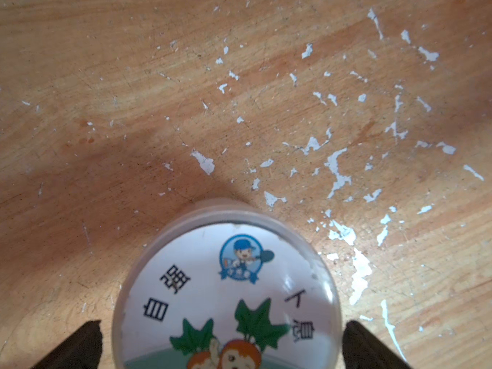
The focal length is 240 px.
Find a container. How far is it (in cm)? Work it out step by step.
Pixel: (228, 328)
Opposite edges: (116, 308), (340, 308)
Apparent size = 340 − 116 = 224 px
Real size ≈ 8.1 cm
Depth = focal length × real size / apparent size = 240 × 8.1 / 224 = 8.7 cm
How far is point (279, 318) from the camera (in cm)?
8.6
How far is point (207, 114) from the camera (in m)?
0.17
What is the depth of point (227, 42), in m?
0.16
